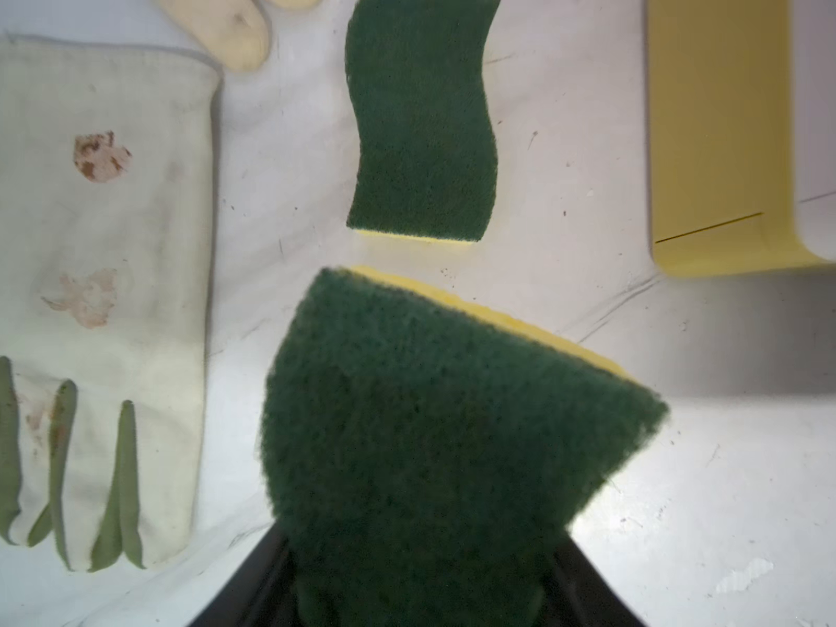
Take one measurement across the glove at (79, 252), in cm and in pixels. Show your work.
Real span ≈ 26.3 cm
Edges: (54, 552), (98, 44)
Apparent span = √((98 - 54)² + (552 - 44)²) = 510 px
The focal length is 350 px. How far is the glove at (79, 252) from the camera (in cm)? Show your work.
Distance from the camera = focal length × real span / apparent span = 350 × 26.3 / 510 = 18.0 cm
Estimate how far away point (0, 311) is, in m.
0.190
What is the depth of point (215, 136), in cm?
19.4
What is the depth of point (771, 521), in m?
0.191
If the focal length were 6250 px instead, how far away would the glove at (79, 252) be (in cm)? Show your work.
Distance from the camera = focal length × real span / apparent span = 6250 × 26.3 / 510 = 322.3 cm
